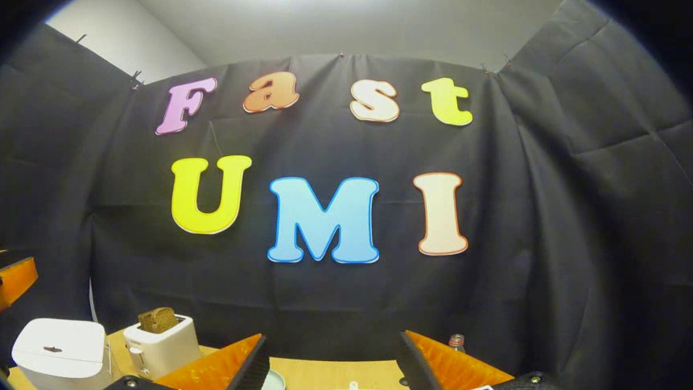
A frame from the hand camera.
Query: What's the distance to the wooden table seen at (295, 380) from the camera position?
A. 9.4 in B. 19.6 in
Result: B.
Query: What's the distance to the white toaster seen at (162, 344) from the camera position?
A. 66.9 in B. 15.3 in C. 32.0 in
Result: B.
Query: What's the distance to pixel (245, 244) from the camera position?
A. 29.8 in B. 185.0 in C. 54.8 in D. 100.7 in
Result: A.
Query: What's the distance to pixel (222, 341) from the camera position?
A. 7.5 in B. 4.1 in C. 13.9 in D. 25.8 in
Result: D.
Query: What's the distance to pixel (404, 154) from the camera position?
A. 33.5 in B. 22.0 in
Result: A.
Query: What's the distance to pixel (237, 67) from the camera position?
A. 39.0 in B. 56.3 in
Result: A.
